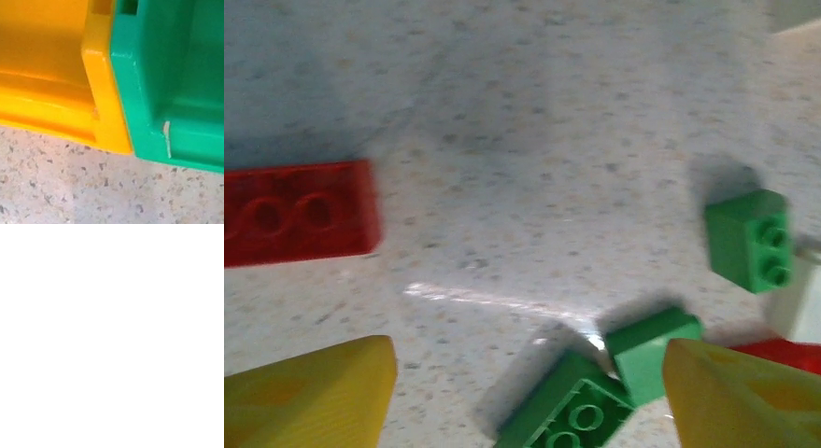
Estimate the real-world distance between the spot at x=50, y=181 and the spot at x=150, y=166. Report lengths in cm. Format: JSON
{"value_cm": 5.8}
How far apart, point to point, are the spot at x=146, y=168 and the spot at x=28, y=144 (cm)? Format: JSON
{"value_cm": 7.0}
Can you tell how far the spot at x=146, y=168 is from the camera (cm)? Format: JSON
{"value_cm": 21.5}
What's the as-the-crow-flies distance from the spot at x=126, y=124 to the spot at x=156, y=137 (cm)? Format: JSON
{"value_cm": 1.3}
